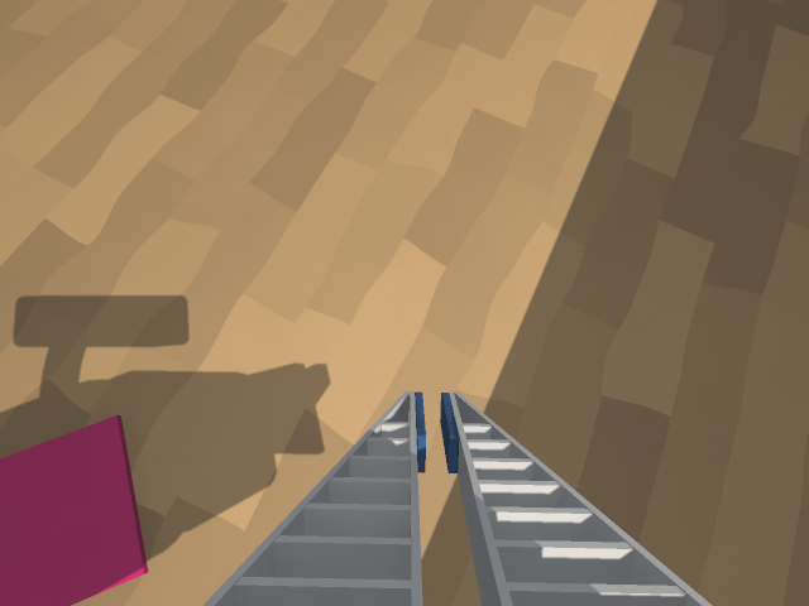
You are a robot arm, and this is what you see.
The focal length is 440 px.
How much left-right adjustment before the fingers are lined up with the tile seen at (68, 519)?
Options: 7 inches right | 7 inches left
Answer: 7 inches left
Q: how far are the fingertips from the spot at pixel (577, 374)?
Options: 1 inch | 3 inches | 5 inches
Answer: 5 inches
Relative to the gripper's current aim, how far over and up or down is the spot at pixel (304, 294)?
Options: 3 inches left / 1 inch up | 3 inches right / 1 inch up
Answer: 3 inches left / 1 inch up
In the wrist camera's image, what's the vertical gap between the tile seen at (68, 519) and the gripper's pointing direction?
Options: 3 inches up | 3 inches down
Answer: 3 inches down
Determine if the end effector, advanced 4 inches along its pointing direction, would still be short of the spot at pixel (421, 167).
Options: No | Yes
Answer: Yes
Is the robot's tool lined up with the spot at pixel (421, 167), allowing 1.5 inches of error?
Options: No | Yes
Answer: No
